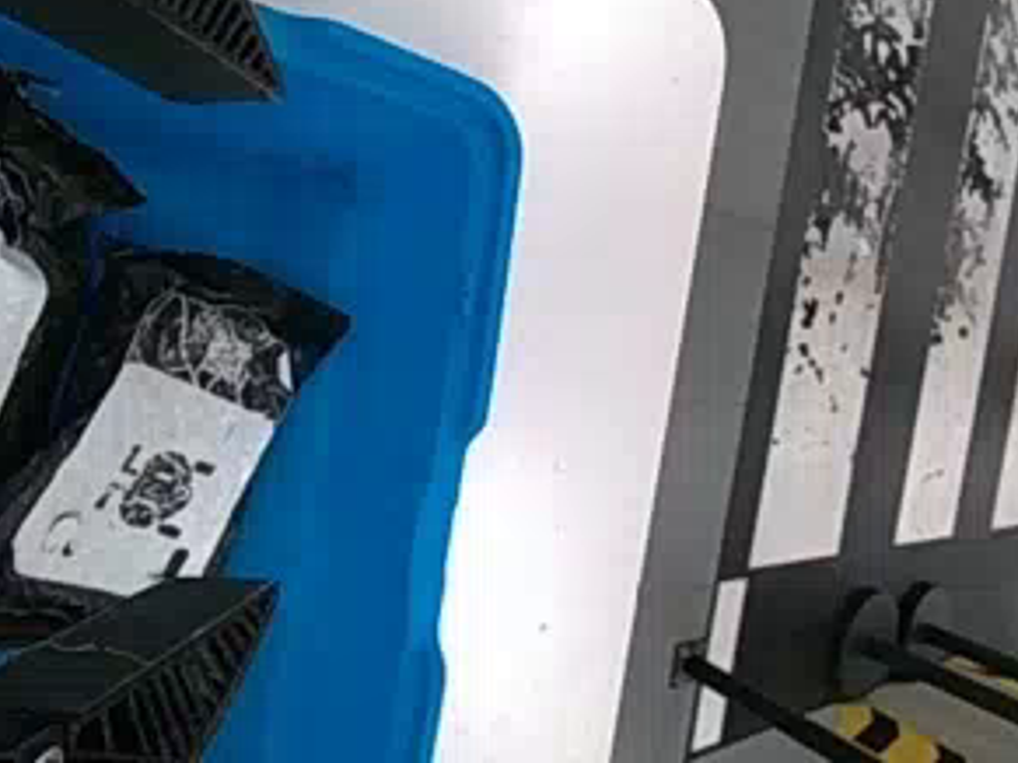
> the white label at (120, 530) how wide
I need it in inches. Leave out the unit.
2.2
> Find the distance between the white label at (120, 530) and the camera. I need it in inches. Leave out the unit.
8.8
